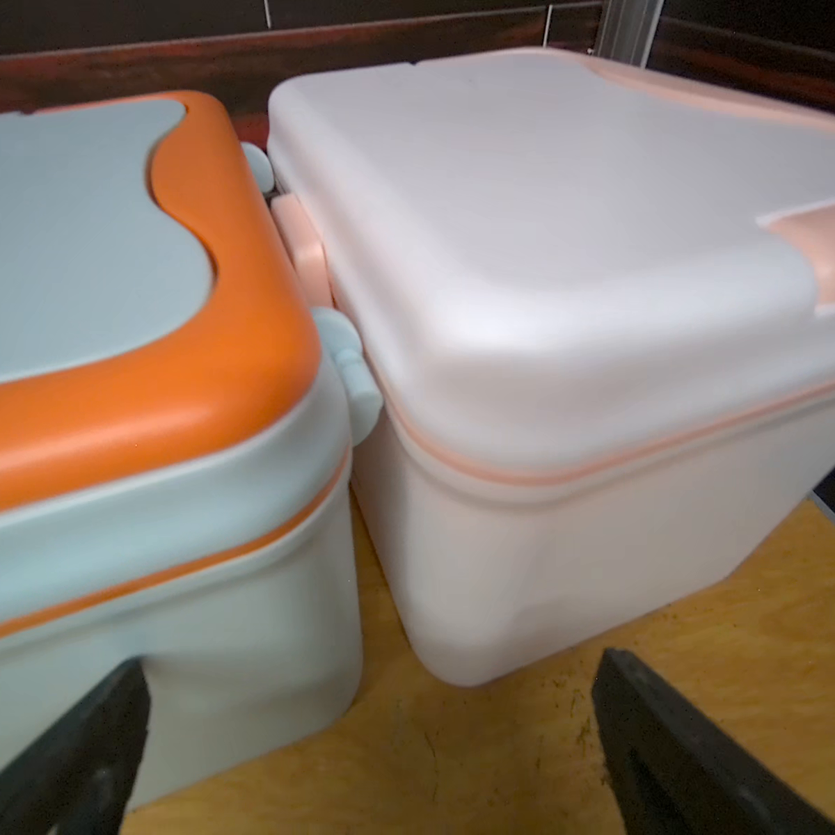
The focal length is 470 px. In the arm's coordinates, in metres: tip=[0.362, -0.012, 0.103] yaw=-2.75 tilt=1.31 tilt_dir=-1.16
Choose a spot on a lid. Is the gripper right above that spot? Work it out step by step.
Lid: at (577, 291)
Spot straight below the gripper: (383, 795)
Gap right in the picture ~ 0.039 m
Gap up in the picture ~ 0.038 m
Picture right, in the arm's axes = (cos(yaw), sin(yaw)) = (cos(-2.75), sin(-2.75)) = (-0.924, -0.382)
Picture up, in the arm's axes = (-sin(yaw), cos(yaw)) = (0.382, -0.924)
Move = gap right * picture right + gap up * picture up = 0.039 * (-0.924, -0.382) + 0.038 * (0.382, -0.924) = (-0.022, -0.050) m
Goal = tip + move = (0.362, -0.012) + (-0.022, -0.050) = (0.340, -0.062) m
Distance to move = sqrt((-0.022)**2 + (-0.050)**2) = 0.055 m
Lined up (within 0.02 m)? 0.055 >= 0.02, so no
